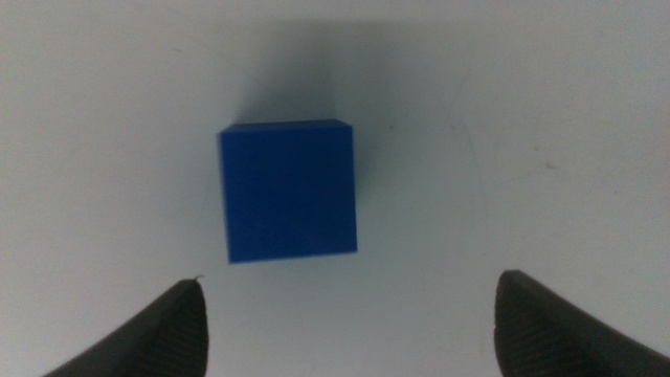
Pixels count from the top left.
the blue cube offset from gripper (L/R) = 21 millimeters to the left
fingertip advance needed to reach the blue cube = 64 millimeters
